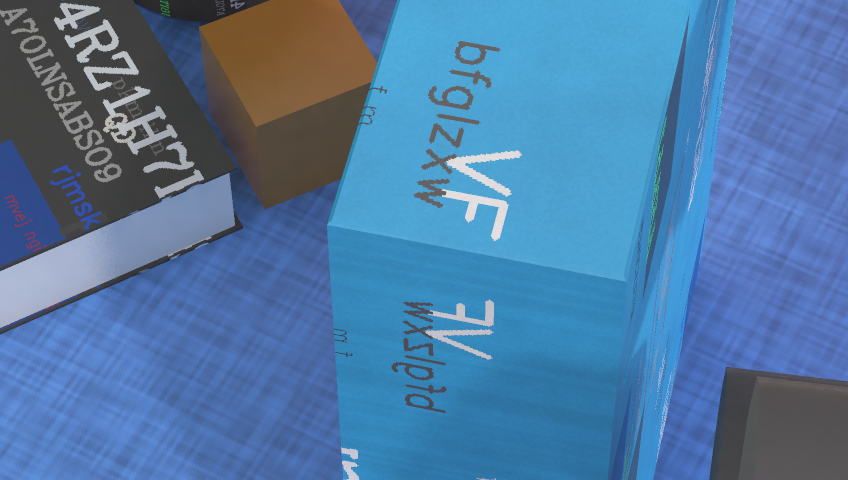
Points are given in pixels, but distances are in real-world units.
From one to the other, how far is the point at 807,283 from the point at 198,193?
0.613 ft

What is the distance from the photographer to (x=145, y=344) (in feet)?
2.682

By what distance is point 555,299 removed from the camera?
0.502 metres

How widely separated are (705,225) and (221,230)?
15.0 centimetres

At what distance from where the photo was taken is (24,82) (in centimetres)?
83.4

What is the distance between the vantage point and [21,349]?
2.680 ft

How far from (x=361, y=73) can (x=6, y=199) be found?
113mm

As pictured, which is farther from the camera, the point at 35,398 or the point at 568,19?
the point at 35,398

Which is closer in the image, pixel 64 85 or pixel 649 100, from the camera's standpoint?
pixel 649 100

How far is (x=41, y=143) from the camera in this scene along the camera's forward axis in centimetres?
82.1

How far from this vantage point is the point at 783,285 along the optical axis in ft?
2.716

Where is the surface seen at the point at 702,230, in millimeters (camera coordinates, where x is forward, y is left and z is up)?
(805, -83, 3)

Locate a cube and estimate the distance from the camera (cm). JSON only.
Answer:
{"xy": [287, 92], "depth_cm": 81.7}

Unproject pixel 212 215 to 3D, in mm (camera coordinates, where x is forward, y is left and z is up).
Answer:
(831, 65, 7)

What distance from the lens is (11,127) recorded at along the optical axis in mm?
824

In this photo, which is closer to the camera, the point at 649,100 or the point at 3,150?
the point at 649,100

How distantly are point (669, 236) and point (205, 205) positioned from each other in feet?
0.793

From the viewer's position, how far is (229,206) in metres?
0.831
